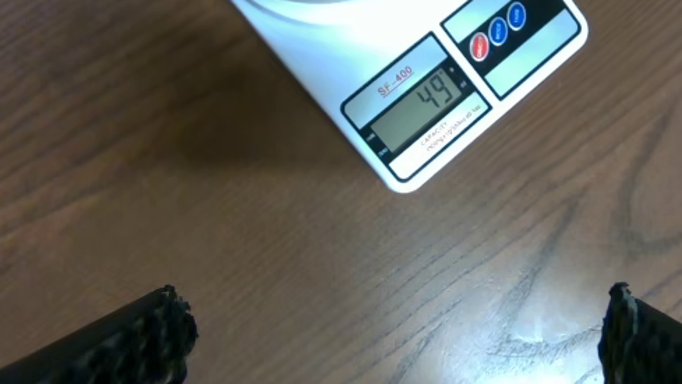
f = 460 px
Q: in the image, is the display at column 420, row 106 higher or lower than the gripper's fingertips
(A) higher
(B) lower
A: A
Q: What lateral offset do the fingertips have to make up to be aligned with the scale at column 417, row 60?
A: Right by 0.009 m.
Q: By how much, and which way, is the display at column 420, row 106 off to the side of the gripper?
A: Right by 0.011 m.
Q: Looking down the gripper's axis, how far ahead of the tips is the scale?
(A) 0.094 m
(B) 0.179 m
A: B
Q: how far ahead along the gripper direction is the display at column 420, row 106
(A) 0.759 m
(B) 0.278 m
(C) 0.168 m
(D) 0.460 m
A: C
